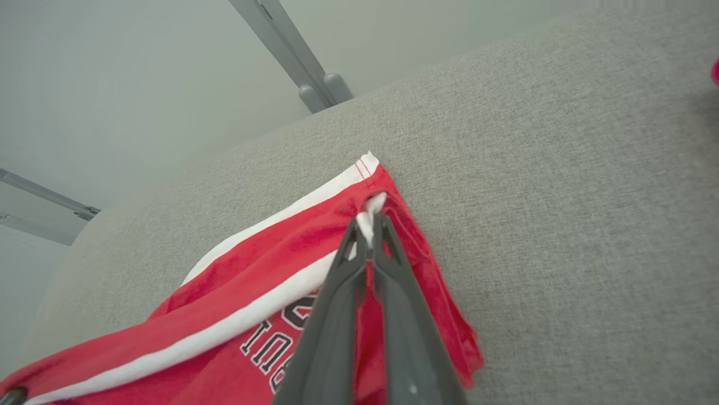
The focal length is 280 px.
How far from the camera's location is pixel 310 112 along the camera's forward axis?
67.2cm

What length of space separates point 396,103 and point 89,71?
72.3 cm

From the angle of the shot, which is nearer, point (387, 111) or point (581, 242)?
point (581, 242)

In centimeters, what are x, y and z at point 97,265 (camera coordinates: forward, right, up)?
(34.4, -33.6, -8.2)

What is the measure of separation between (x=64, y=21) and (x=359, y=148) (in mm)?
676

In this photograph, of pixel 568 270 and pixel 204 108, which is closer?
pixel 568 270

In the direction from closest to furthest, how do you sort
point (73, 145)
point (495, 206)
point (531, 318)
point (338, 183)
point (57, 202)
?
1. point (531, 318)
2. point (495, 206)
3. point (338, 183)
4. point (73, 145)
5. point (57, 202)

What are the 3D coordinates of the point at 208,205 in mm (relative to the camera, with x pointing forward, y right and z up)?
(292, -159, -4)

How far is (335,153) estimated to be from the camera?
0.801ft

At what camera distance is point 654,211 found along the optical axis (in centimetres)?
12.2

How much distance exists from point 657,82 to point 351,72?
52.2 centimetres

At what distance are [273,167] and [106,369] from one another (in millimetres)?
192

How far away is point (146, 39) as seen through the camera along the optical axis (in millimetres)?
521

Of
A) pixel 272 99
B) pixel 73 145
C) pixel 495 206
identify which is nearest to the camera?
pixel 495 206

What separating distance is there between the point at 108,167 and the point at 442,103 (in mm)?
1042

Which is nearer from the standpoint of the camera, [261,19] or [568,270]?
[568,270]

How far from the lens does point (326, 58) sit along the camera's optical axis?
563 mm

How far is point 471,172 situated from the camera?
173mm

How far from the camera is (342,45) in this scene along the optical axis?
541mm

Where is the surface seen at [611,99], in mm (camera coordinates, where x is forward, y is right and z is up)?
(159, 150, 60)

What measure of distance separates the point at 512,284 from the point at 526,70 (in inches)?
6.32

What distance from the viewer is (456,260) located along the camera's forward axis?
0.150 m

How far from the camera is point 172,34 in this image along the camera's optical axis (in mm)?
516
